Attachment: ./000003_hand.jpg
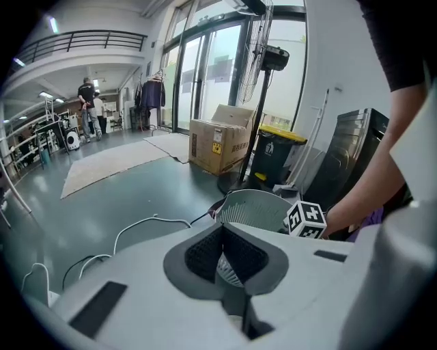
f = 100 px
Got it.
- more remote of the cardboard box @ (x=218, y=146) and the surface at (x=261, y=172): the surface at (x=261, y=172)
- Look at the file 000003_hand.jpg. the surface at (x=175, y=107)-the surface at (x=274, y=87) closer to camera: the surface at (x=274, y=87)
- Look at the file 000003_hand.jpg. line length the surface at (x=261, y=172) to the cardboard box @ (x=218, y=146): 524 millimetres
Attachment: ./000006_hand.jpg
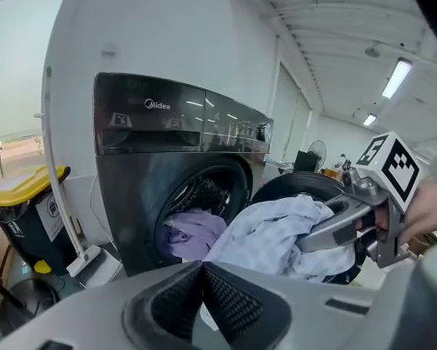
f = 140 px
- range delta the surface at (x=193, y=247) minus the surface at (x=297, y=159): -2223 millimetres
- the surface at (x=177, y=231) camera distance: 436 millimetres
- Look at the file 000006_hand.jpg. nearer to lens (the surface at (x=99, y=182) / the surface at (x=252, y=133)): the surface at (x=99, y=182)
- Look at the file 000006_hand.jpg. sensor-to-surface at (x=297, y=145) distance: 4405 millimetres
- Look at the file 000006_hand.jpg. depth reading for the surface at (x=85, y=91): 535 millimetres
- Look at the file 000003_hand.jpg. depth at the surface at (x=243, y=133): 1037 millimetres
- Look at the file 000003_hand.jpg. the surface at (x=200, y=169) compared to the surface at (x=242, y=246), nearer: the surface at (x=242, y=246)
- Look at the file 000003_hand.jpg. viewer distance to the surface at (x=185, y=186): 818 millimetres
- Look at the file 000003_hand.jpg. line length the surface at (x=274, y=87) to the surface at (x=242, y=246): 1758 millimetres
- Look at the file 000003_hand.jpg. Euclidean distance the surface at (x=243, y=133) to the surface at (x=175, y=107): 2145 millimetres
